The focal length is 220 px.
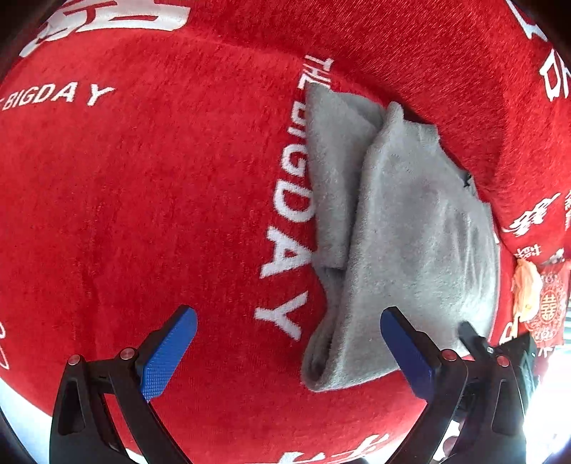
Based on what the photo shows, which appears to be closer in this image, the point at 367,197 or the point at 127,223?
the point at 127,223

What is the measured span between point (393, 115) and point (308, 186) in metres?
0.18

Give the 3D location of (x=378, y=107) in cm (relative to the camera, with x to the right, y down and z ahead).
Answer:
(12.8, -18.8, 25.0)

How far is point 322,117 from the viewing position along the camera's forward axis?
21.1 cm

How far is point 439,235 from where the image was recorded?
0.25 meters

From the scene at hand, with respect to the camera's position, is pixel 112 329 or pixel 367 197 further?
pixel 367 197

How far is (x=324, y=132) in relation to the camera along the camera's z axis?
0.692 ft

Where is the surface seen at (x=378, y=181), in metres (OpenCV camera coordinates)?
(0.106, -0.070, 0.235)

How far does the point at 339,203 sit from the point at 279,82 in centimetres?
15.9

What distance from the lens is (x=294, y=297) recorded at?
20.2 centimetres

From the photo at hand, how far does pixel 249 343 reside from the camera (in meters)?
0.18

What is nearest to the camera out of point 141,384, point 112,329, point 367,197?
point 141,384

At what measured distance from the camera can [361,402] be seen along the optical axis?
20.3cm

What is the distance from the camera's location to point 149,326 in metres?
0.15

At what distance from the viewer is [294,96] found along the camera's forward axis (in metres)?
0.21

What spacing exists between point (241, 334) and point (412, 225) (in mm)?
228

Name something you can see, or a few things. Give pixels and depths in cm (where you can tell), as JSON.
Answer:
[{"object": "folded grey sweater", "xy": [410, 232], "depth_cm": 23.9}, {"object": "red cloth", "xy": [143, 178]}]

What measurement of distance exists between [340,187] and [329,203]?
2.4 centimetres
